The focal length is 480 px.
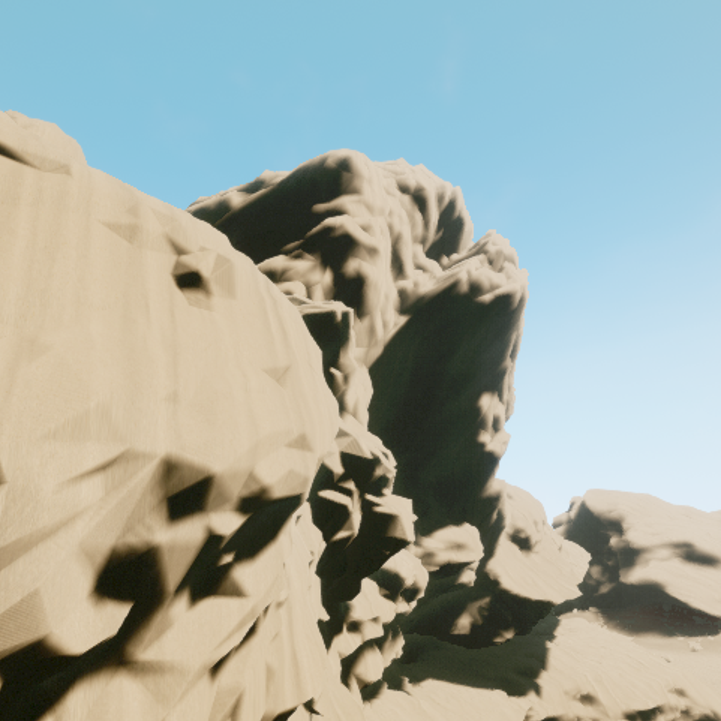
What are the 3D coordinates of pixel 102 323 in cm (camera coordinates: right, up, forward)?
(-429, 62, 762)

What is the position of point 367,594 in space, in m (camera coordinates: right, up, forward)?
(0.29, -11.44, 23.74)

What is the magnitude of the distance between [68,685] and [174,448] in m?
3.14

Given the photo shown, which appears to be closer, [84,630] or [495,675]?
[84,630]

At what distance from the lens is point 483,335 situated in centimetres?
3609

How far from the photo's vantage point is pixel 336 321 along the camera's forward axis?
1880 centimetres

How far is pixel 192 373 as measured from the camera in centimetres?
792

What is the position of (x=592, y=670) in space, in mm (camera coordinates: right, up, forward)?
(18172, -24489, 39887)

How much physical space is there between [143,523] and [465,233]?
39.0 meters

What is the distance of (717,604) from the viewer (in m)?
73.6

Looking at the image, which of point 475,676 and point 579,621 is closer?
point 475,676

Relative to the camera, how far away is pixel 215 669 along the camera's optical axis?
729 centimetres

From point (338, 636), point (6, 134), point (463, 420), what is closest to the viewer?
point (6, 134)

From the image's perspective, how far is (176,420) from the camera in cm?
718

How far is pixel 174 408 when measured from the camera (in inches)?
287

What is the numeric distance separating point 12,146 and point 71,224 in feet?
6.95

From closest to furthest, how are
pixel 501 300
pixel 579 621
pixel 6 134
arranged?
pixel 6 134 < pixel 501 300 < pixel 579 621

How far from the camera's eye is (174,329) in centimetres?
859

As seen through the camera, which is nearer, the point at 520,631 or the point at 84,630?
the point at 84,630

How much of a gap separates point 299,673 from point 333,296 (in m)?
19.1

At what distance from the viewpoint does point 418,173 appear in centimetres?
3719

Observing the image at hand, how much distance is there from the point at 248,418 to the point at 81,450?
107 inches

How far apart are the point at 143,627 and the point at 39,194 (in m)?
7.71
